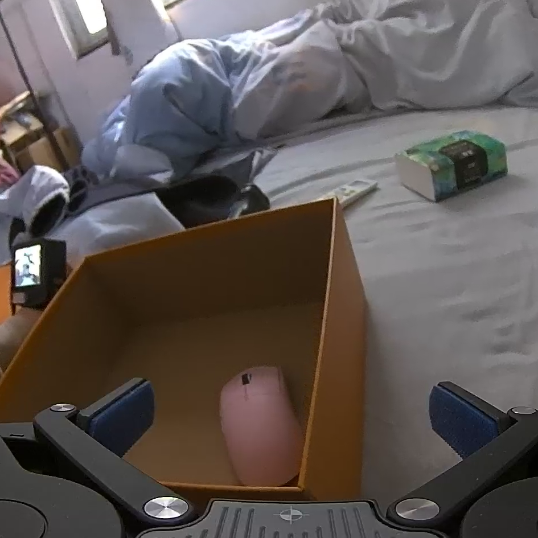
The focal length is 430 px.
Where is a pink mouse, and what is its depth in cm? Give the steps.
Pixel: (261, 424)
Edge pixels: (224, 438), (298, 419)
Apparent span = sqrt((298 - 224)^2 + (438 - 419)^2) = 76 px
Real span: about 5.4 cm
Depth = focal length * real span / apparent span = 430 * 5.4 / 76 = 30.6 cm
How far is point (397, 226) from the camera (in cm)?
47.5
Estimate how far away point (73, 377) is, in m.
0.37
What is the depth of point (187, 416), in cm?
33.9
